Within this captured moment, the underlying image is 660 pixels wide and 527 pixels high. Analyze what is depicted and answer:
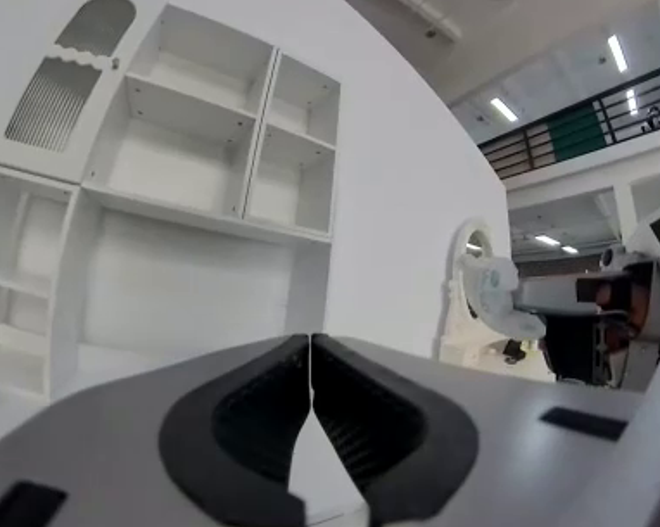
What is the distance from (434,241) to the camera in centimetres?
144.6

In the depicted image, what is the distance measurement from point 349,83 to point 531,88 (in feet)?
20.26

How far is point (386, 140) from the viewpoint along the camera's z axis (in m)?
1.27

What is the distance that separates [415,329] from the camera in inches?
53.07

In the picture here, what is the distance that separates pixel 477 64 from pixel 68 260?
21.262 ft

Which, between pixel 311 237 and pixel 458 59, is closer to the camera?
pixel 311 237

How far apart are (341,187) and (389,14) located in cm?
530.8

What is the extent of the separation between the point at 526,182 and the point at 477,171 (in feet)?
8.73

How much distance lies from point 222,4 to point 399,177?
1.26 meters

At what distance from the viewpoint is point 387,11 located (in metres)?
3.58

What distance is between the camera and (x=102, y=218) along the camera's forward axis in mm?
651

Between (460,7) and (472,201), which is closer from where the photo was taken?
(472,201)

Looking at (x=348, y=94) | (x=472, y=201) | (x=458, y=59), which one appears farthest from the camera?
(x=458, y=59)

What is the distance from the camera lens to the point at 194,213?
575mm

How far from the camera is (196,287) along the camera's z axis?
824mm

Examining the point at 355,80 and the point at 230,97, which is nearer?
the point at 230,97

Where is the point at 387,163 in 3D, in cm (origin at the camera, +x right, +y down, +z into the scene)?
(30.7, -50.8, 126.3)

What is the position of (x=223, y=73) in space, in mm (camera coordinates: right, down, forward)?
(-416, -740, 796)

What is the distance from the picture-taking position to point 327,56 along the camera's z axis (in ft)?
3.56

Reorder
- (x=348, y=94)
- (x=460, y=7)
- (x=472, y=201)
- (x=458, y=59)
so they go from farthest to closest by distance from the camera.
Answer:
(x=458, y=59) → (x=460, y=7) → (x=472, y=201) → (x=348, y=94)

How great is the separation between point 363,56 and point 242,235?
4.241 feet

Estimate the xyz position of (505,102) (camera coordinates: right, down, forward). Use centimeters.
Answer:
(433.3, -360.9, 488.8)

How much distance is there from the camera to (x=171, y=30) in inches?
22.01
